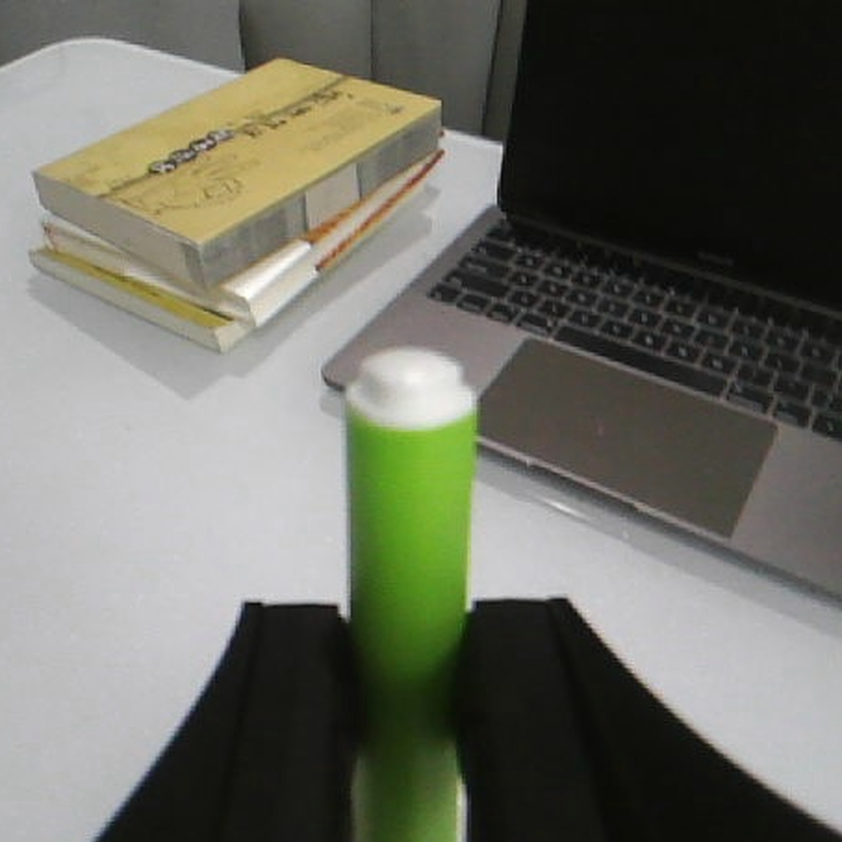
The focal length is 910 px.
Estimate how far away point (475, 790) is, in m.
0.089
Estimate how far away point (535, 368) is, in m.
0.492
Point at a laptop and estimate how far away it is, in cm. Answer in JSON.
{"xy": [713, 314], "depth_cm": 52.6}
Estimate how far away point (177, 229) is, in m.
0.481
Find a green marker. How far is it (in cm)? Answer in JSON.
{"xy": [410, 403], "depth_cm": 9.4}
